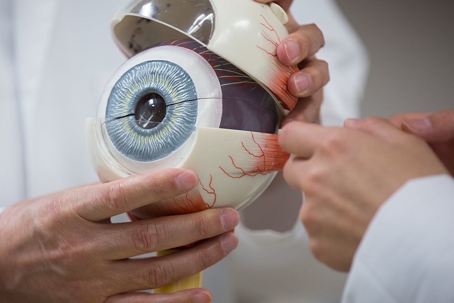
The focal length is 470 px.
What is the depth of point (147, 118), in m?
0.309
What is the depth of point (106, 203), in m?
0.304
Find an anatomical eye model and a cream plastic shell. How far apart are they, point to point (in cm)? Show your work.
Anatomical eye model: at (188, 126), depth ≈ 29.5 cm
Cream plastic shell: at (196, 162), depth ≈ 29.2 cm
Offset across the image ≈ 2.3 cm
Depth offset = 29.5 - 29.2 = 0.3 cm
Straight-line distance = sqrt(offset across the image^2 + depth offset^2) = sqrt(2.3^2 + 0.3^2) = 2.3 cm
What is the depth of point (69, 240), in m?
0.340
